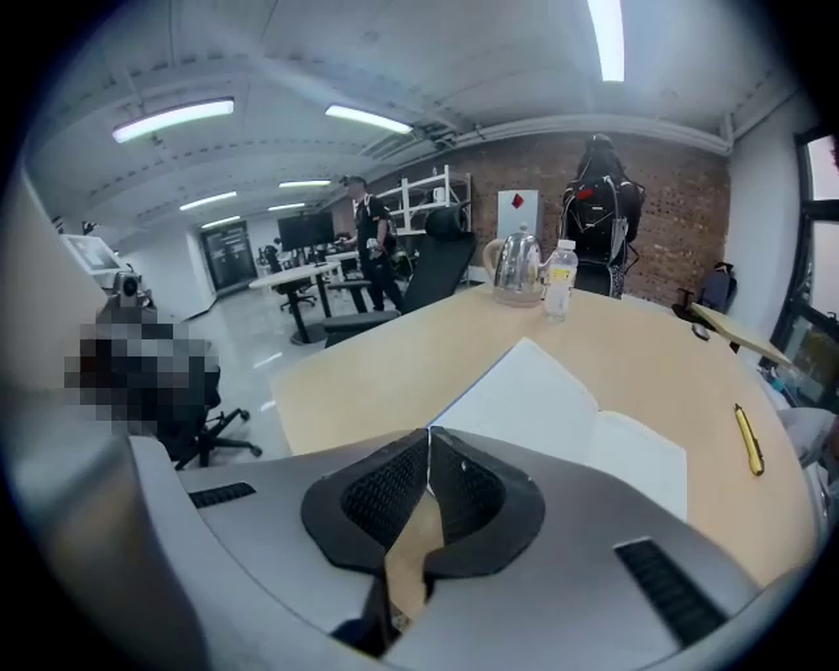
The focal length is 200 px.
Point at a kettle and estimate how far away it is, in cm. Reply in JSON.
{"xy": [517, 271], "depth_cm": 51.8}
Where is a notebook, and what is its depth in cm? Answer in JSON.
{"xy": [581, 430], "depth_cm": 17.6}
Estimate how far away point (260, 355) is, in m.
1.911
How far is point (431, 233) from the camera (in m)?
0.895
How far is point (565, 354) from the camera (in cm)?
32.3
